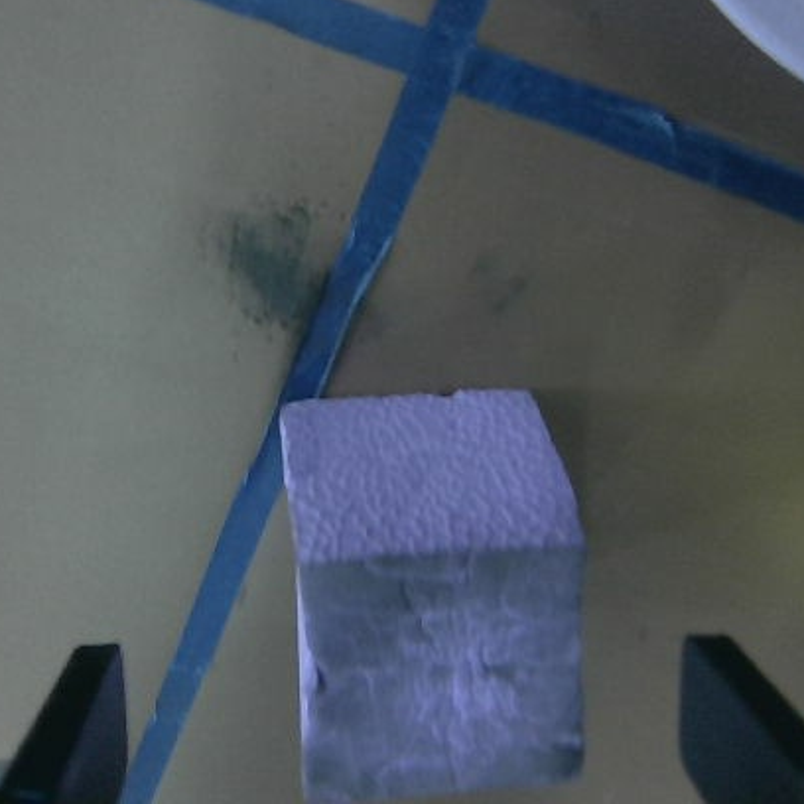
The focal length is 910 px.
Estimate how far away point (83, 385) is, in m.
0.21
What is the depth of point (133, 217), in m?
0.20
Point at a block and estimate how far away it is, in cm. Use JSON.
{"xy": [430, 503], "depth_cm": 17.9}
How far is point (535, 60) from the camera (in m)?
0.19
